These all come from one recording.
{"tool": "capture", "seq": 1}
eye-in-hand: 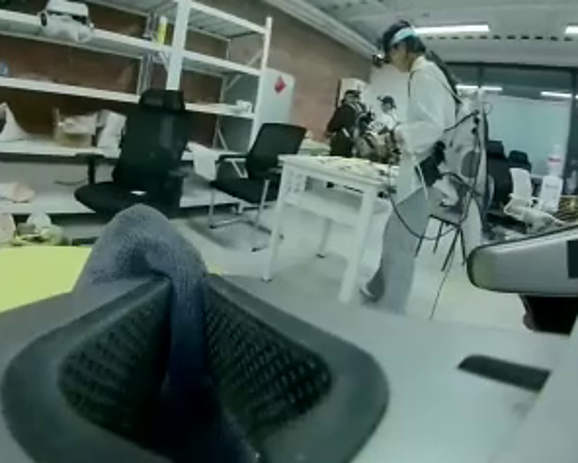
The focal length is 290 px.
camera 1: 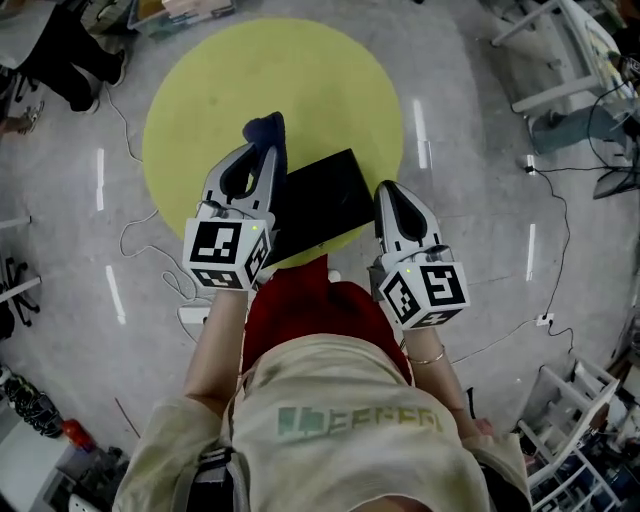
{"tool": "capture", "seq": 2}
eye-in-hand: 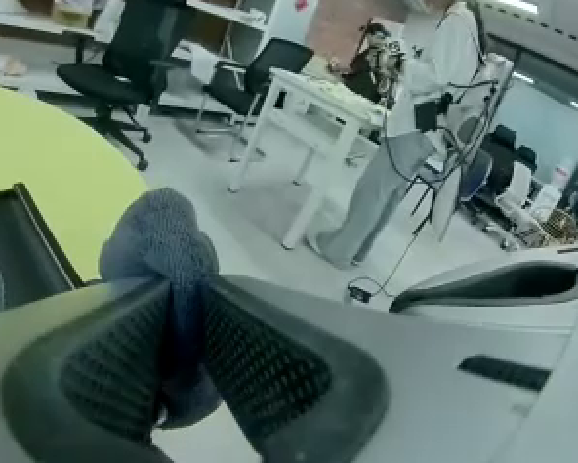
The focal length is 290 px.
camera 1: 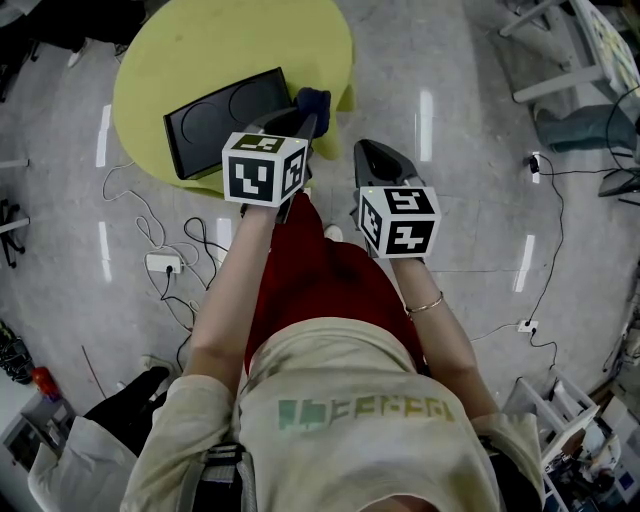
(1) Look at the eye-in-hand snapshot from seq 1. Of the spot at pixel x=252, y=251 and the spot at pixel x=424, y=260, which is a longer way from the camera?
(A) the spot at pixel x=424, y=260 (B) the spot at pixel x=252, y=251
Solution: A
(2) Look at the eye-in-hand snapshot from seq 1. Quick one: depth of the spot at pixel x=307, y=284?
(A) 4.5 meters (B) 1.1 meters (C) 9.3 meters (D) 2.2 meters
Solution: D
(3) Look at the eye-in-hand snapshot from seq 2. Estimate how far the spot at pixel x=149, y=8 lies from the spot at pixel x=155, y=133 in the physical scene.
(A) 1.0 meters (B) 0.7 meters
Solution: A
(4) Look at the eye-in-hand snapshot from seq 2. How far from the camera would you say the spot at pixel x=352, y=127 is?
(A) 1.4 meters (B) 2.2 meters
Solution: A
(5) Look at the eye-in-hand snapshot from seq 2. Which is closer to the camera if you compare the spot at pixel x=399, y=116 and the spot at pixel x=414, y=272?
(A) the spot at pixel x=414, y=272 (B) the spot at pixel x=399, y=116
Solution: B
